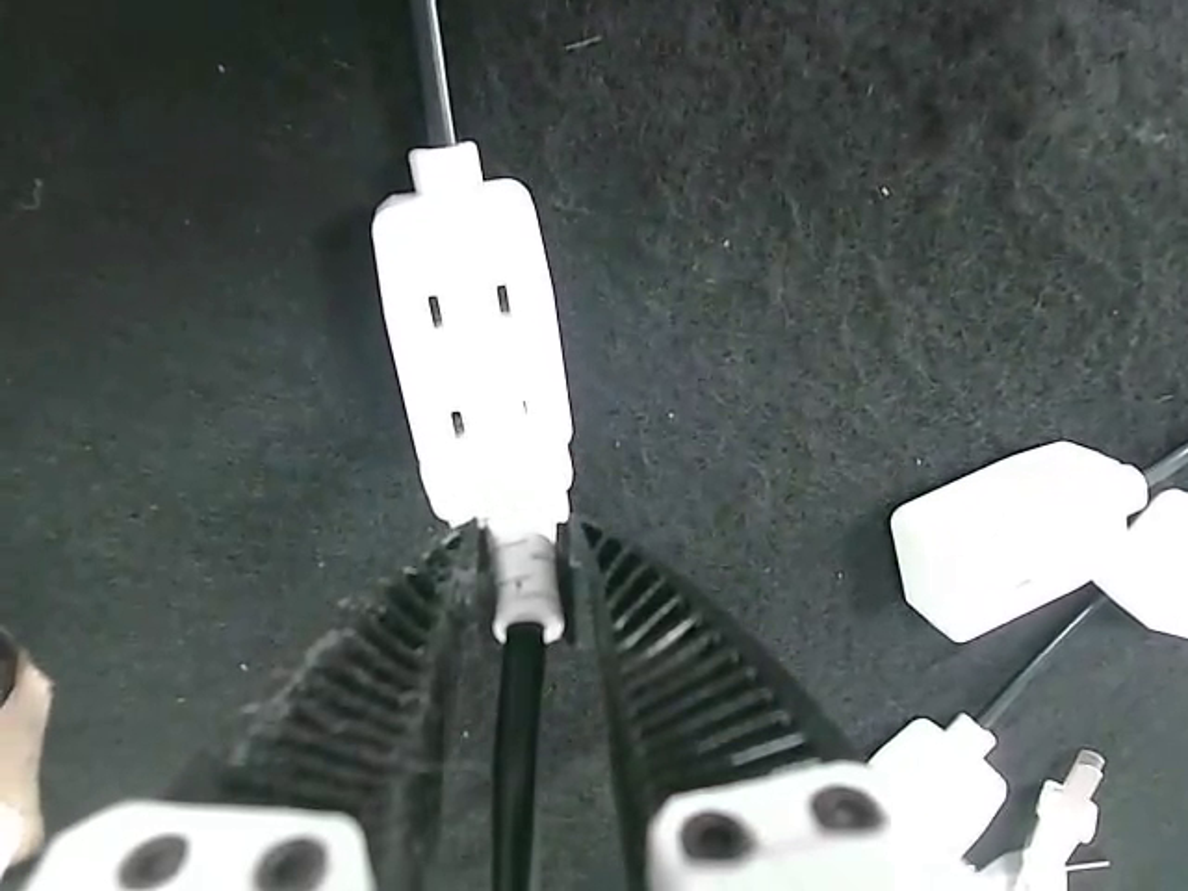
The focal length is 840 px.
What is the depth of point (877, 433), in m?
0.190
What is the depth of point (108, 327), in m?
0.154
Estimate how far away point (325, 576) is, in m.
0.180
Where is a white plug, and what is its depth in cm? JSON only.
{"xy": [1021, 533], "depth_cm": 18.4}
